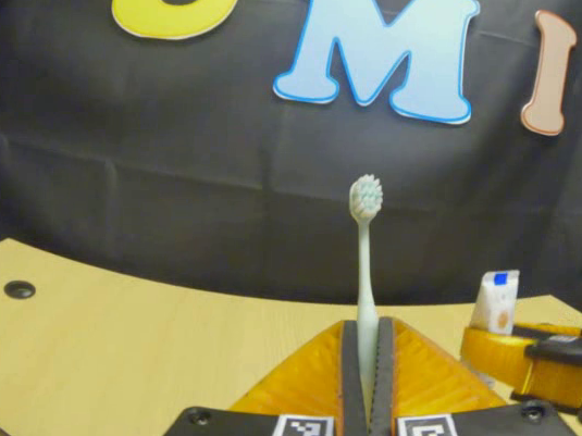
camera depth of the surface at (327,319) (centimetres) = 57.7
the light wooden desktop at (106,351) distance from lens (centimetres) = 38.3
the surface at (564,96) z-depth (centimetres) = 62.0
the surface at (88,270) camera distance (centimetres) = 57.6
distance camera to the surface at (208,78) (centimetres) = 61.3
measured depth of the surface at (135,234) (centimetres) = 67.2
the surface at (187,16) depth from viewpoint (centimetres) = 59.0
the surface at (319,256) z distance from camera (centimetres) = 70.0
